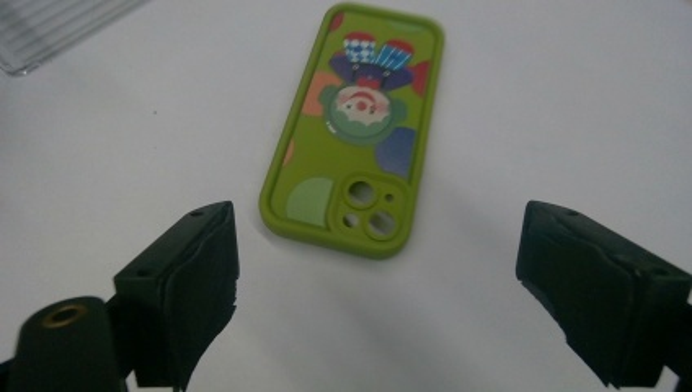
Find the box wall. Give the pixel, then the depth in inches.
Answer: not in frame
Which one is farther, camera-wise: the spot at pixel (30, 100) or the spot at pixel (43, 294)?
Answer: the spot at pixel (30, 100)
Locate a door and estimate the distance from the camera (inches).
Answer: door not found
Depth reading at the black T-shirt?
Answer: not in frame
